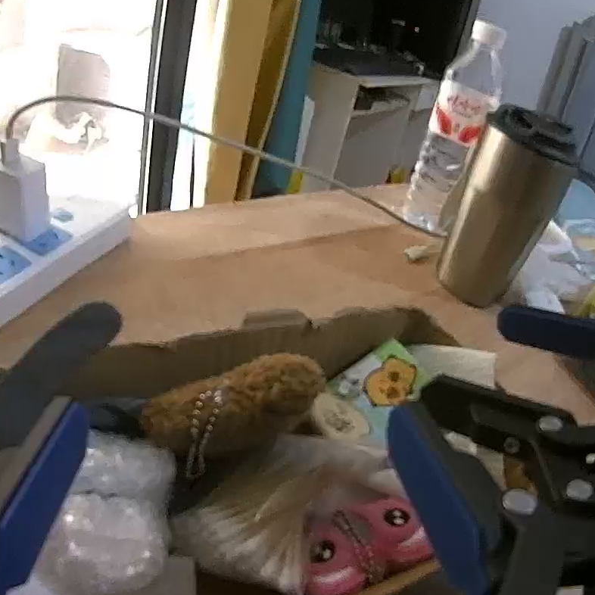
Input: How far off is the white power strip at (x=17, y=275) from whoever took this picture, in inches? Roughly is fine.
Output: Roughly 11in
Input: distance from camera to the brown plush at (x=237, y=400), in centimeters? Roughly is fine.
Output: Roughly 17cm
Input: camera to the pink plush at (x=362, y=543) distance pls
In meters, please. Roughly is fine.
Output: Roughly 0.16m
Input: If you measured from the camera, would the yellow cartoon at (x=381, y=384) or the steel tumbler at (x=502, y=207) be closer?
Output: The yellow cartoon
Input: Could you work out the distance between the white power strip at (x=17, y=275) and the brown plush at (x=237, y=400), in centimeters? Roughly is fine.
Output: Roughly 19cm
